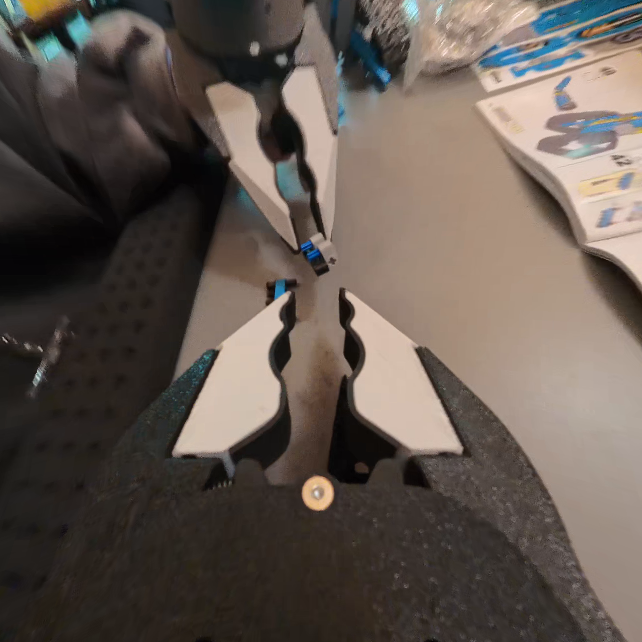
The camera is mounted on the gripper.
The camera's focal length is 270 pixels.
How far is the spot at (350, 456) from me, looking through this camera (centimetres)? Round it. 15 centimetres
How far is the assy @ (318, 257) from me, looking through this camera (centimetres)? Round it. 16 centimetres
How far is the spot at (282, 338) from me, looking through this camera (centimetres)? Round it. 10 centimetres
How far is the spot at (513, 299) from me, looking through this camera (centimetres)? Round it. 17 centimetres
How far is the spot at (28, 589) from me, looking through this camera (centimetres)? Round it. 14 centimetres
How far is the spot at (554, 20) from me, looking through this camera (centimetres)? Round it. 29 centimetres
